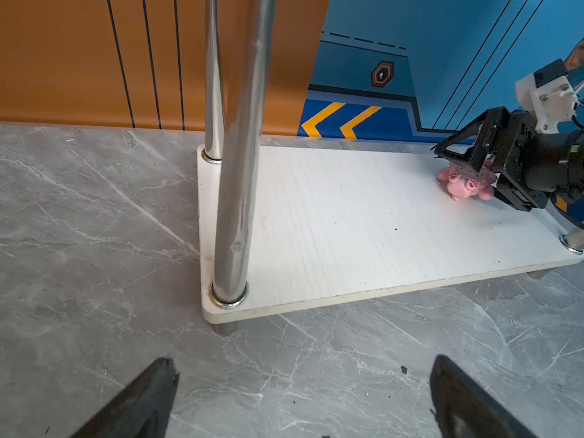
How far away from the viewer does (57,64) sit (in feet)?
1.206

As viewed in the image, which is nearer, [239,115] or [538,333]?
[239,115]

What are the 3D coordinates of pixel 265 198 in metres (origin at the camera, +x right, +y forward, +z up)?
(-0.028, 0.296, 0.020)

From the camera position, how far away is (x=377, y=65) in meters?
0.476

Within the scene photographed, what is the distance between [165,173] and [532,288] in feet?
1.785

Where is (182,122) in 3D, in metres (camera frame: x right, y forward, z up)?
(-0.181, 0.466, 0.150)

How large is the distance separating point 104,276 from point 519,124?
45.0 centimetres

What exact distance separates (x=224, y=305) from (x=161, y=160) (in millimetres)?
257

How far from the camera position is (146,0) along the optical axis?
341 mm

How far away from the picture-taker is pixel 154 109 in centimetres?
44.0

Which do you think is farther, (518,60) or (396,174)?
(518,60)

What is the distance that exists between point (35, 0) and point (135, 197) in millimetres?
230

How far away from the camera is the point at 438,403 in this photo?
0.089 meters

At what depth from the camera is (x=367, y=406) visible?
10.05 inches

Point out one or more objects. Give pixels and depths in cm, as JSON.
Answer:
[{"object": "desk", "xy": [45, 228], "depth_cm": 29.5}, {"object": "shelf", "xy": [344, 228], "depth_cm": 29.5}]

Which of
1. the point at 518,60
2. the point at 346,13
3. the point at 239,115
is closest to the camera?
the point at 239,115

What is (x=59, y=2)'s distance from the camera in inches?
12.80

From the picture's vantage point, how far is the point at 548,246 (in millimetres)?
355
